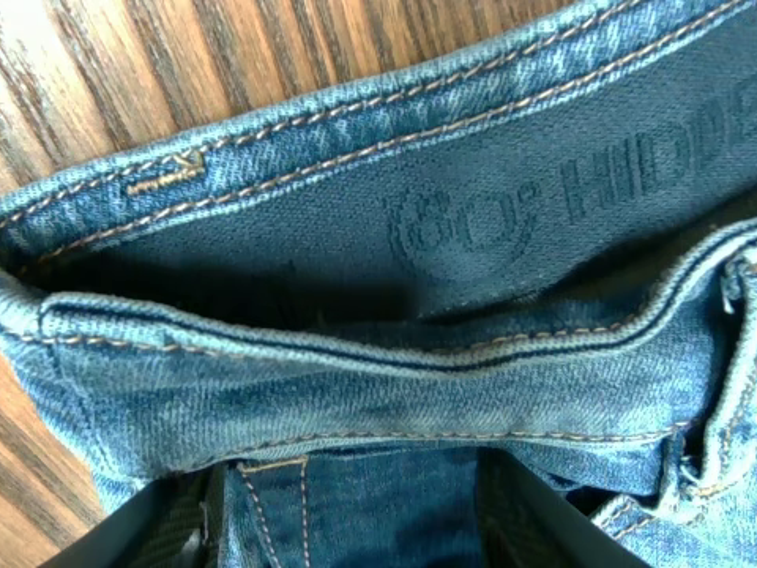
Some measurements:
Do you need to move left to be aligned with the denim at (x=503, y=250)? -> no
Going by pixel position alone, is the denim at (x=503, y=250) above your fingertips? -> yes
